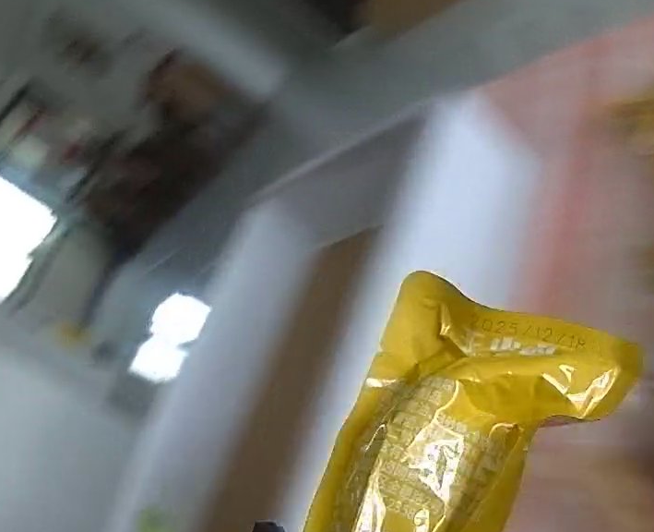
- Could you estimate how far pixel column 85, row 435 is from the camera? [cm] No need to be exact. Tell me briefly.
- The z-distance from the camera to pixel column 85, row 435 is 195 cm.
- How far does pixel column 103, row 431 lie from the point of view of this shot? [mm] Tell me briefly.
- Seen from the camera, pixel column 103, row 431 lies at a depth of 2003 mm.
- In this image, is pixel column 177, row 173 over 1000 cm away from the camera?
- No
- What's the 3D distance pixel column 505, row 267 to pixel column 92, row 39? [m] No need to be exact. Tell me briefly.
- The distance separating pixel column 505, row 267 and pixel column 92, row 39 is roughly 4.70 m.
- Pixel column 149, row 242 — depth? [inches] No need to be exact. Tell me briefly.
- The z-distance from the camera to pixel column 149, row 242 is 180 in.
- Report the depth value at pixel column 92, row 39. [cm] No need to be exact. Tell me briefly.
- Measured from the camera, pixel column 92, row 39 is 419 cm away.
